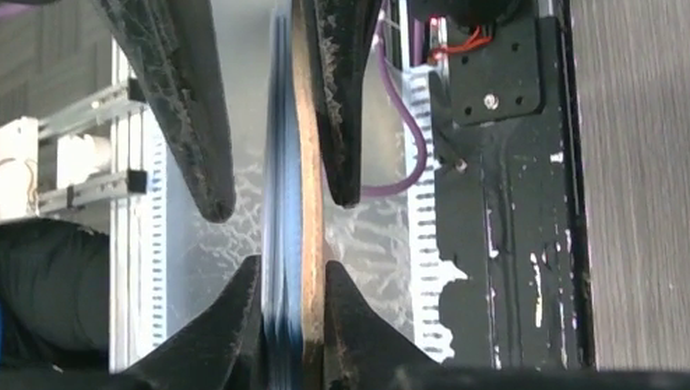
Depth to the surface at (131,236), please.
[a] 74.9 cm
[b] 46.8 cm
[a]

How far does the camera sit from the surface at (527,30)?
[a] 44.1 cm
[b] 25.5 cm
[a]

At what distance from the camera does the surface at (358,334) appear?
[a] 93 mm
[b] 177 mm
[a]

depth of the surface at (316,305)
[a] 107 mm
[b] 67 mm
[a]

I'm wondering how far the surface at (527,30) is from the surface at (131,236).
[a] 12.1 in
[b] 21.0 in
[b]

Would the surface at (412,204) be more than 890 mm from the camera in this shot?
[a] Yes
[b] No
[b]

